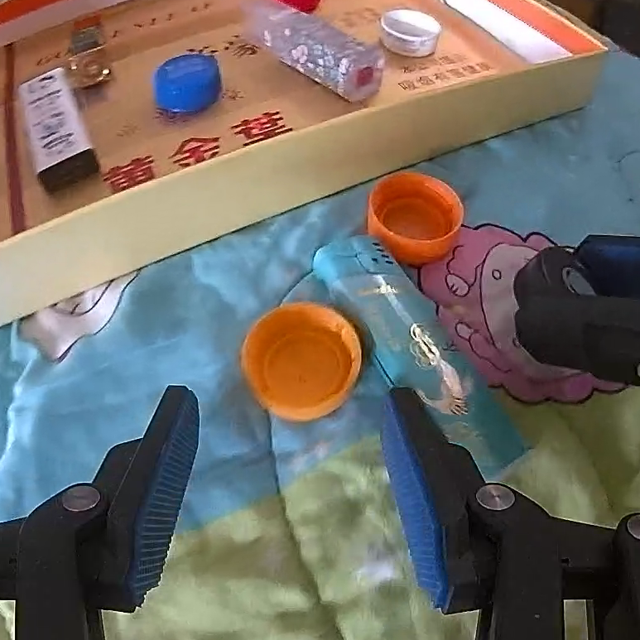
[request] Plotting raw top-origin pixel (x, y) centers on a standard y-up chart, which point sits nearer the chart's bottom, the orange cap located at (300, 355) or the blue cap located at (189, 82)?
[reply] the blue cap
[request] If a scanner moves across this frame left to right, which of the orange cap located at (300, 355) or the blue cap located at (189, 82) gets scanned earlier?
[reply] the blue cap
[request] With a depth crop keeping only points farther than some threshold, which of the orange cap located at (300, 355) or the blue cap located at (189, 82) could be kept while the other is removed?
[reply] the blue cap
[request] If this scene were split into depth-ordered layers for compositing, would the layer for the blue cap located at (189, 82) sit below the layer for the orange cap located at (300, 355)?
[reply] yes
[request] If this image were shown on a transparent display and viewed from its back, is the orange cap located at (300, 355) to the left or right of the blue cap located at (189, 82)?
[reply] left
